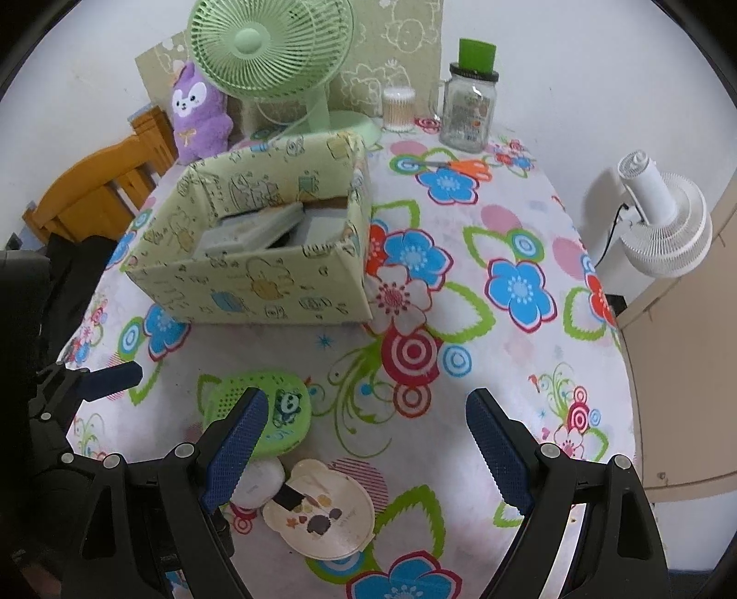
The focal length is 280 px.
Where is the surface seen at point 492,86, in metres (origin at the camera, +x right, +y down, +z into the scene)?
(0.175, -0.319, 0.270)

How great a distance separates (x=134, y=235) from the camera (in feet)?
1.132

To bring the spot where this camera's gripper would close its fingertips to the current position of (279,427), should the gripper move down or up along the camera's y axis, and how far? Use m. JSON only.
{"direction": "down", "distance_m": 0.043}

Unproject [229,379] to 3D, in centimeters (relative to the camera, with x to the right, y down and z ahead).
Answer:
(-11.6, 5.5, 21.8)

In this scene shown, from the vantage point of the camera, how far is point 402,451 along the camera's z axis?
0.193 m

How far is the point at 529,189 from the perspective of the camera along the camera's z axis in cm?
32.8

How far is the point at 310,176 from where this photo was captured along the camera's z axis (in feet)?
0.863

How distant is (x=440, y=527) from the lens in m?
0.162

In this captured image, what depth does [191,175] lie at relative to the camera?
0.240 m

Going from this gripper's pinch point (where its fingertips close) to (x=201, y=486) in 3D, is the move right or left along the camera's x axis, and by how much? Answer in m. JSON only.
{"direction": "left", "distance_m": 0.046}

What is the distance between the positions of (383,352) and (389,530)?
5.66 inches

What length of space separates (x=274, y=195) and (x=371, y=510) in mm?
311

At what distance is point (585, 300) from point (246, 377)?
0.346m

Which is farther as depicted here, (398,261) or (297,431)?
(398,261)

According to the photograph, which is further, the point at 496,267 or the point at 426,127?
the point at 426,127

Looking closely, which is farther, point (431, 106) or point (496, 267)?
point (431, 106)

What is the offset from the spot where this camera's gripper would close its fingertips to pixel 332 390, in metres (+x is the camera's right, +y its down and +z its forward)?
(-0.028, 0.023, 0.089)

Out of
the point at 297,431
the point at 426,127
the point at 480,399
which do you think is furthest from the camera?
the point at 426,127

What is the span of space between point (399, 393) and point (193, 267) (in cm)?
17.8

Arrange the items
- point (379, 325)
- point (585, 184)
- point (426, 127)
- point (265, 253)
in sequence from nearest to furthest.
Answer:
point (265, 253) → point (379, 325) → point (426, 127) → point (585, 184)

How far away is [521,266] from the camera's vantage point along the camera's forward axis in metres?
0.265

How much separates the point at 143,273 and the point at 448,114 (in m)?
0.431

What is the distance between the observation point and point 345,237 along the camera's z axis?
6.28 inches

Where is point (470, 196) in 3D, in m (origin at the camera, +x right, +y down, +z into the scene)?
(0.132, -0.149, 0.318)

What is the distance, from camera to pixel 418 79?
375 mm

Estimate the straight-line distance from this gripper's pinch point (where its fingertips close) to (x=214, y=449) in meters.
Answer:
0.075

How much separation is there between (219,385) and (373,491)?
0.152m
